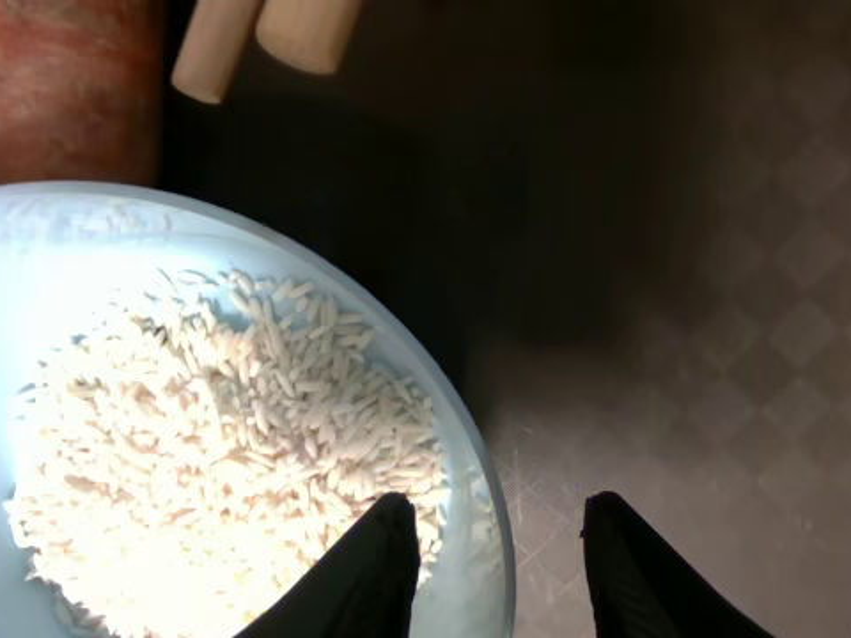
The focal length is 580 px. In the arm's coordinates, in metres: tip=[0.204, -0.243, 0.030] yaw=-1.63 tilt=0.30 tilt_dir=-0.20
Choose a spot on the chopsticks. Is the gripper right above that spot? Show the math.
Chopsticks: at (268, 36)
Spot straight below the gripper: (484, 470)
Offset right in the image ≈ -0.022 m
Offset up in the image ≈ 0.066 m
Image right, in the arm's axes = (cos(yaw), sin(yaw)) = (cos(-1.63), sin(-1.63)) = (-0.059, -0.998)
Image up, in the arm's axes = (-sin(yaw), cos(yaw)) = (0.998, -0.059)
Move = offset right * image right + offset up * image up = -0.022 * (-0.059, -0.998) + 0.066 * (0.998, -0.059) = (0.067, 0.018) m
New position = tip + move = (0.204, -0.243) + (0.067, 0.018) = (0.271, -0.225) m
Length of the move = sqrt(0.067^2 + 0.018^2) = 0.069 m
Lined up (within 0.02 m)? 0.069 >= 0.02, so no
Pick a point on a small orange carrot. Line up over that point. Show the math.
Small orange carrot: at (66, 89)
Spot straight below the gripper: (484, 470)
Offset right in the image ≈ -0.069 m
Offset up in the image ≈ 0.070 m
Image right, in the arm's axes = (cos(yaw), sin(yaw)) = (cos(-1.63), sin(-1.63)) = (-0.059, -0.998)
Image up, in the arm's axes = (-sin(yaw), cos(yaw)) = (0.998, -0.059)
Move = offset right * image right + offset up * image up = -0.069 * (-0.059, -0.998) + 0.070 * (0.998, -0.059) = (0.074, 0.065) m
New position = tip + move = (0.204, -0.243) + (0.074, 0.065) = (0.278, -0.178) m
Length of the move = sqrt(0.074^2 + 0.065^2) = 0.098 m
Lined up to begin with (within 0.02 m)? 0.098 >= 0.02, so no
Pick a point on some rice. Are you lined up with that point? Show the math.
Rice: at (206, 442)
Spot straight below the gripper: (484, 470)
Offset right in the image ≈ -0.055 m
Offset up in the image ≈ 0.006 m
Image right, in the arm's axes = (cos(yaw), sin(yaw)) = (cos(-1.63), sin(-1.63)) = (-0.059, -0.998)
Image up, in the arm's axes = (-sin(yaw), cos(yaw)) = (0.998, -0.059)
Move = offset right * image right + offset up * image up = -0.055 * (-0.059, -0.998) + 0.006 * (0.998, -0.059) = (0.009, 0.055) m
New position = tip + move = (0.204, -0.243) + (0.009, 0.055) = (0.213, -0.188) m
Length of the move = sqrt(0.009^2 + 0.055^2) = 0.056 m
Lined up (within 0.02 m)? 0.056 >= 0.02, so no
